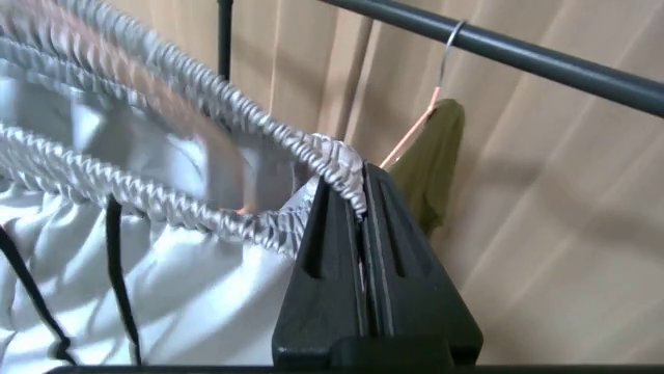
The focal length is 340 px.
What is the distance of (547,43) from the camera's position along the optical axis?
1.367ft

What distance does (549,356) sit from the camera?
707mm

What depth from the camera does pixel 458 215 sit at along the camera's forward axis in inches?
24.57
